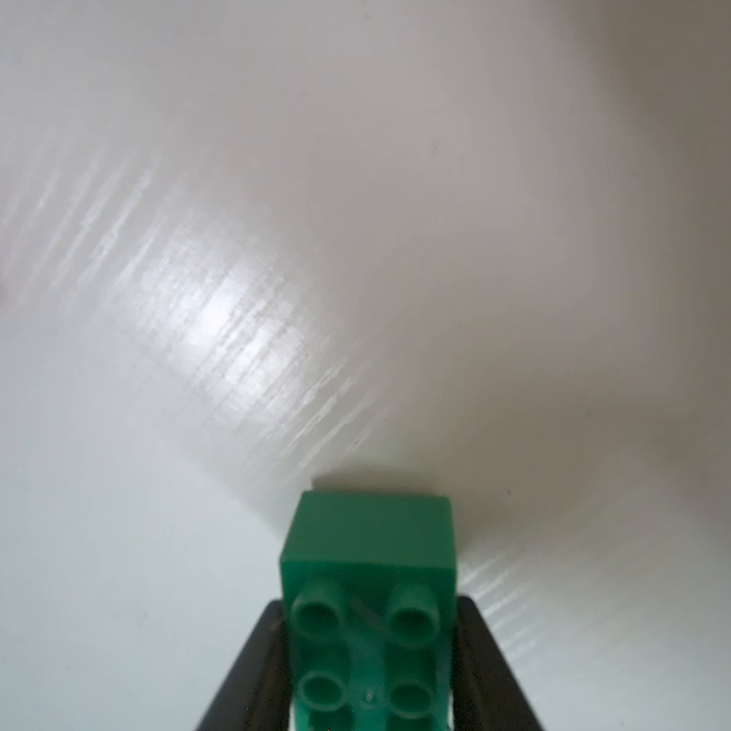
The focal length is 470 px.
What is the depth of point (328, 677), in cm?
8.4
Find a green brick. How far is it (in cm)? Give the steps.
Location: (369, 548)
Endpoints: (289, 640), (451, 640)
Span in pixels = 451 - 289 = 162 px
Real span ≈ 2.9 cm
Distance = focal length · real span / span in pixels = 470 · 2.9 / 162 = 8.4 cm
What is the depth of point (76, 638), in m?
0.119
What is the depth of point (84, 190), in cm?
8.2
